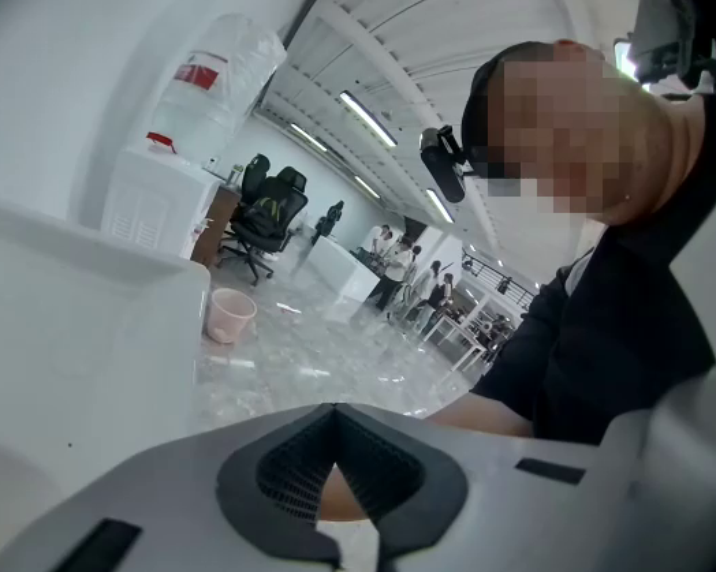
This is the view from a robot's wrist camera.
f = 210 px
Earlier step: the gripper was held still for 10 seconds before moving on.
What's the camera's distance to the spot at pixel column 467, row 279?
5.04 meters

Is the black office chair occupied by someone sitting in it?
No, nobody is sitting there.

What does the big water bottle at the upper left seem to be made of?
Clear plastic

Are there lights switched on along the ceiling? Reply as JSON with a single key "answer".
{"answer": "yes"}

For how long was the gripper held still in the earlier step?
The gripper was held still for 10 seconds.

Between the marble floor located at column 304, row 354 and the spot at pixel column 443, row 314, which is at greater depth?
the spot at pixel column 443, row 314

